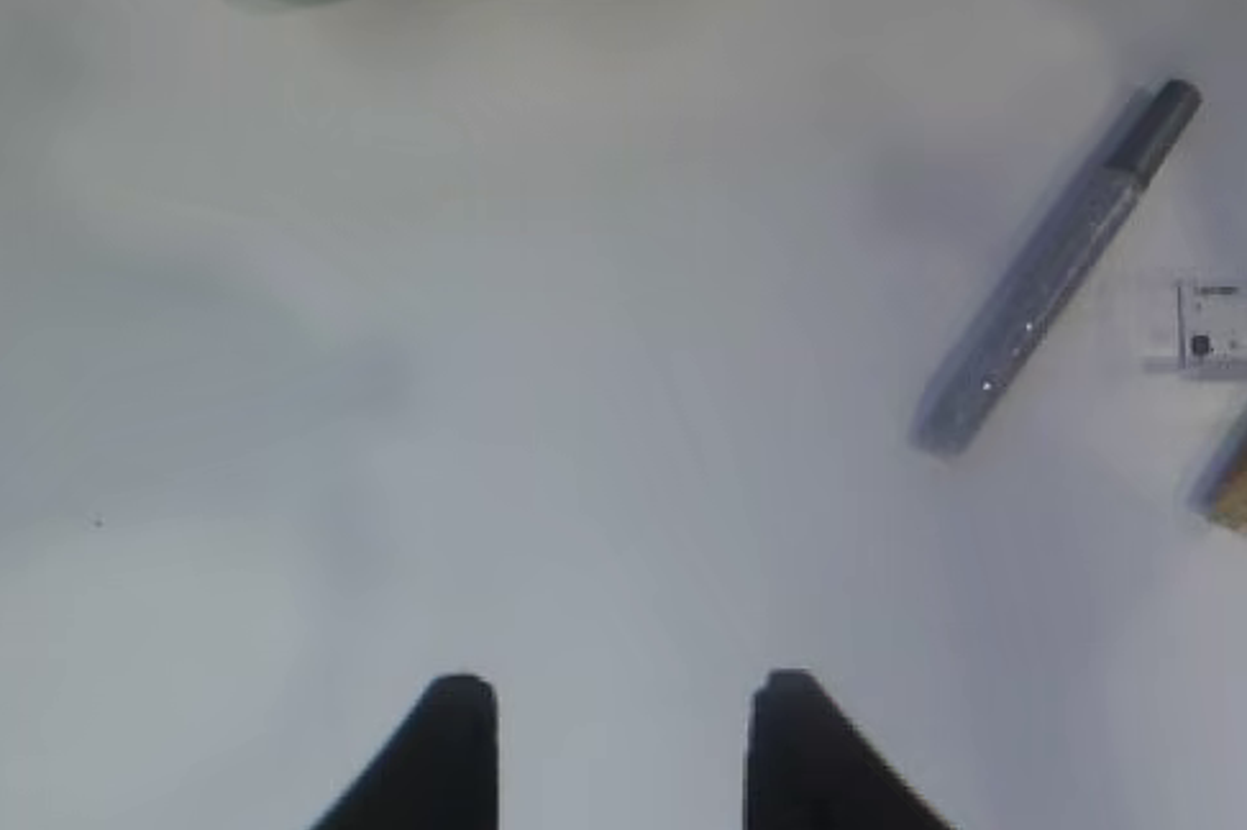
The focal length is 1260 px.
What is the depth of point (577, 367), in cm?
35.8
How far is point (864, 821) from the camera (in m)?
0.089
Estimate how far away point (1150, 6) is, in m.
0.381
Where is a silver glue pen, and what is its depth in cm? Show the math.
Position in the image: (1099, 203)
Endpoints: (926, 447), (1184, 83)
Apparent size = √((1184 - 926)² + (447 - 83)²) = 446 px
True size ≈ 13.0 cm
Distance = focal length · true size / apparent size = 1260 · 13.0 / 446 = 36.7 cm
